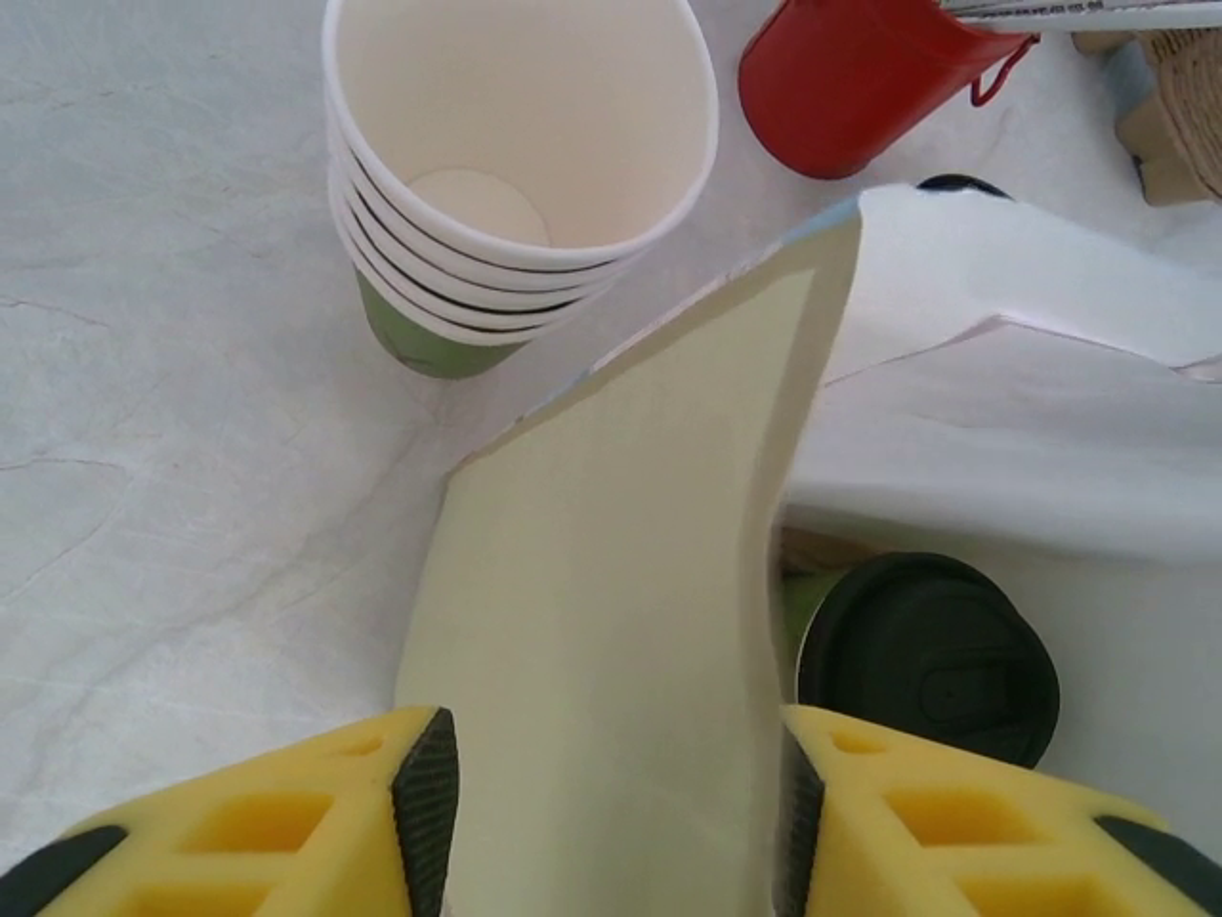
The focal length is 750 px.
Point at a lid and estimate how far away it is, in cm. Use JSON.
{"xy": [927, 661], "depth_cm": 23.1}
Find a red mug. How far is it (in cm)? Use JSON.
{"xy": [858, 79], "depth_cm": 32.9}
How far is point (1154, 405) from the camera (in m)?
0.11
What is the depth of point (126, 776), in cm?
26.6
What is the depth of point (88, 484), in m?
0.27
